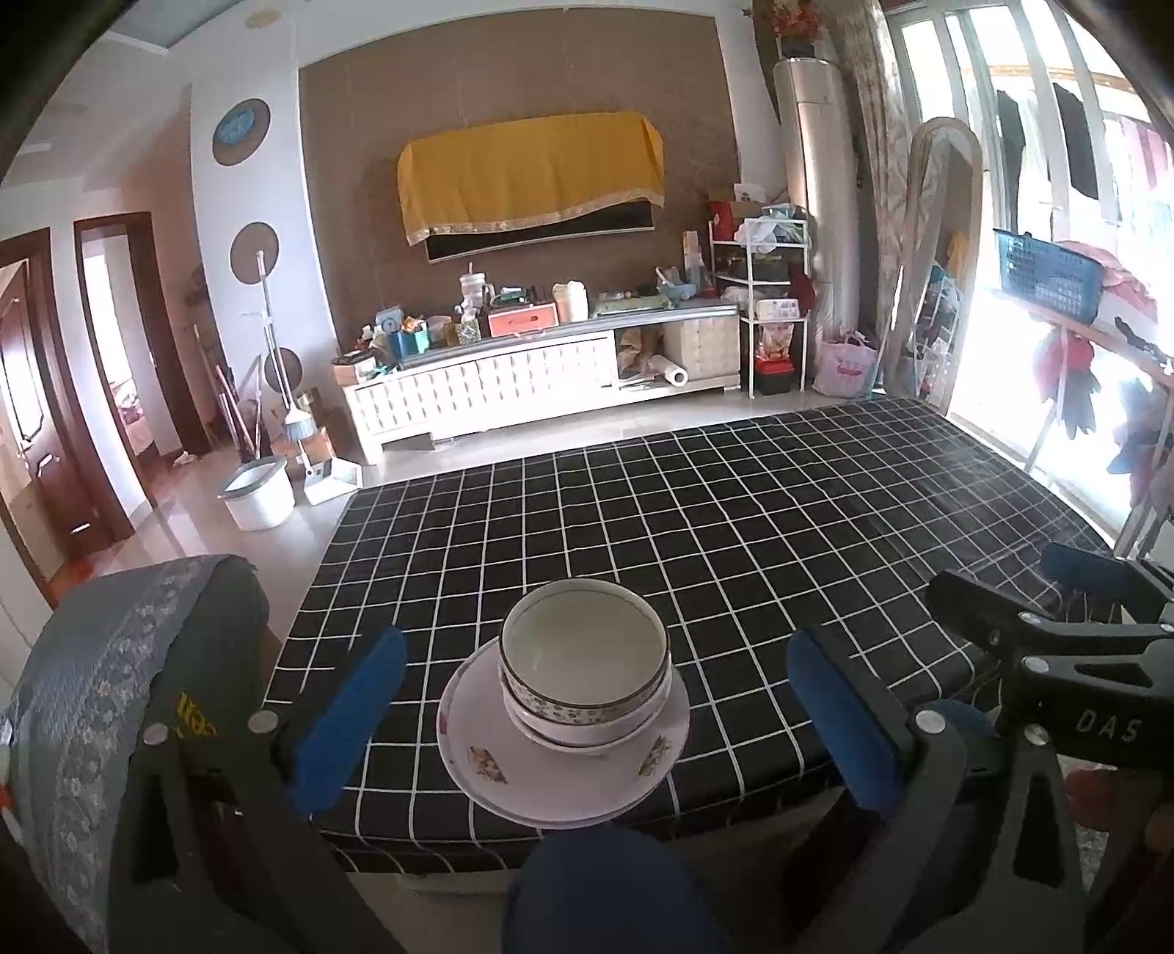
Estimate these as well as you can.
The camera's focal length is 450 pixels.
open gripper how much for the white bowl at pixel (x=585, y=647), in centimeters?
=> 9.5 cm
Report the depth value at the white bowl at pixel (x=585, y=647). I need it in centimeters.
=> 24.6 cm
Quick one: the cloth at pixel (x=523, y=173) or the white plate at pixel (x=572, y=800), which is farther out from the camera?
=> The cloth
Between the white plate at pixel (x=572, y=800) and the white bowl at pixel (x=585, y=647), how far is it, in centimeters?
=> 10.3 cm
